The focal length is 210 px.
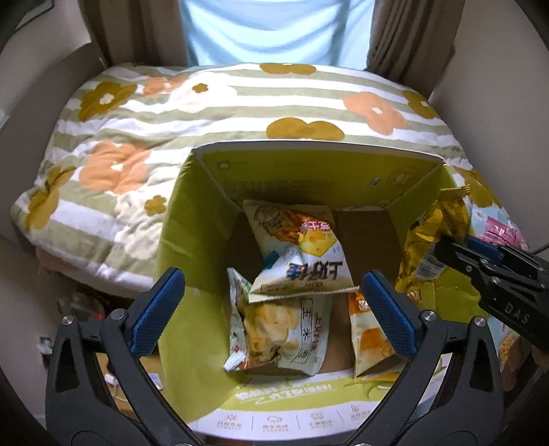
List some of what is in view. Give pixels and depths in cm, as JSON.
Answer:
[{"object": "cheese bag", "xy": [302, 247], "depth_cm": 17.1}, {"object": "bed", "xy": [240, 103], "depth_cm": 64.8}, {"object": "green box", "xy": [192, 213], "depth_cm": 17.1}, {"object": "orange bag", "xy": [371, 340], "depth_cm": 16.1}, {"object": "corn bag", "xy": [281, 333], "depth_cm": 15.0}]

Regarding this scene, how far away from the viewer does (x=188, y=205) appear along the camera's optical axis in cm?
16.4

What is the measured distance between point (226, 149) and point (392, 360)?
0.896 ft

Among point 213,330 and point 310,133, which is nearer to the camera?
point 213,330

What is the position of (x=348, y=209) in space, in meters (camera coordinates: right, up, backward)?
(0.096, 0.003, -0.265)

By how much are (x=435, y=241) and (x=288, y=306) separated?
0.416 ft

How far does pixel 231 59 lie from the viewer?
2.893ft

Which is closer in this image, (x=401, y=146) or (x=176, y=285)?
(x=176, y=285)

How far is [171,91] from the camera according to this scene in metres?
0.666

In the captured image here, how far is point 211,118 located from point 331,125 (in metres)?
0.385

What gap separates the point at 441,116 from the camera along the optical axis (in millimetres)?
847

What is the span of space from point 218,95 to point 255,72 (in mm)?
210

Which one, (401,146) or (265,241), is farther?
(401,146)

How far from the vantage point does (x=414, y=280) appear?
0.138 meters

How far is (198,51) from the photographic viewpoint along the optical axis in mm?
810

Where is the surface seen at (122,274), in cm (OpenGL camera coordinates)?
(-34.1, -14.2, -36.7)

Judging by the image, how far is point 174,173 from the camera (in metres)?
0.494

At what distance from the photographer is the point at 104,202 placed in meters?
0.400
